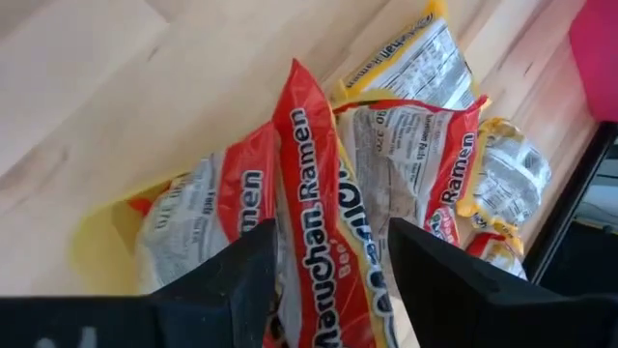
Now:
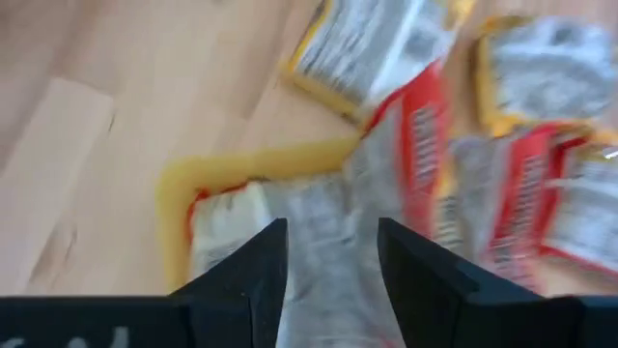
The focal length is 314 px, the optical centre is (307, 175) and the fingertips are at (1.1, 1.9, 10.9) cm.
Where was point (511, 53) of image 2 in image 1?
[500, 158]
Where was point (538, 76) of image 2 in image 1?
[506, 185]
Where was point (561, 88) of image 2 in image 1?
[513, 199]
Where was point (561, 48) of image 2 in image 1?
[527, 171]
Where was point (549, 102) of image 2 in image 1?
[502, 205]
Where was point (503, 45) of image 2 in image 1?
[498, 149]
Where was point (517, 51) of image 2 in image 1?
[504, 159]
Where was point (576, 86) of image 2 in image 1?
[520, 201]
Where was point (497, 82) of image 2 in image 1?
[481, 176]
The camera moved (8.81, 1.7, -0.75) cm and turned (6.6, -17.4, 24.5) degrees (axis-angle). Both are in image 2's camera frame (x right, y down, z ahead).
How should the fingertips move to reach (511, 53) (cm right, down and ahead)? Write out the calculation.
Same point in image 1: (500, 158)
Lens distortion: small
Corrected for the turn = (500, 158) rotated by (-6.6, 17.4, -24.5) degrees = (633, 71)
Shift in x = 633 - 511 = 122 px
Pixels from centre = 633 - 307 = 326 px
Depth = (focal length × move right - pixels from centre × move ahead) / shift = (314 × 8.81 - 326 × (-0.75)) / 122 = (2766.34 - (-244.5)) / 122 = 3010.84 / 122 = 24.7 cm
Right of the camera ≈ 16.3 cm
Down from the camera ≈ -9.7 cm
Offset = (right, down, depth) - fingertips = (16.3, -9.7, 24.7) - (1.1, 1.9, 10.9) = (15.2, -11.6, 13.8) cm
Is that point where the fingertips would close? no
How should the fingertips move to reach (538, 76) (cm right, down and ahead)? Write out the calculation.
Same point in image 1: (506, 185)
Lens distortion: small
Corrected for the turn = (506, 185) rotated by (-6.6, 17.4, -24.5) degrees = (661, 96)
Shift in x = 661 - 538 = 123 px
Pixels from centre = 661 - 307 = 354 px
Depth = (focal length × move right - pixels from centre × move ahead) / shift = (314 × 8.81 - 354 × (-0.75)) / 123 = (2766.34 - (-265.5)) / 123 = 3031.84 / 123 = 24.6 cm
Right of the camera ≈ 18.4 cm
Down from the camera ≈ -7.9 cm
Offset = (right, down, depth) - fingertips = (18.4, -7.9, 24.6) - (1.1, 1.9, 10.9) = (17.3, -9.8, 13.7) cm
Is that point where the fingertips would close? no
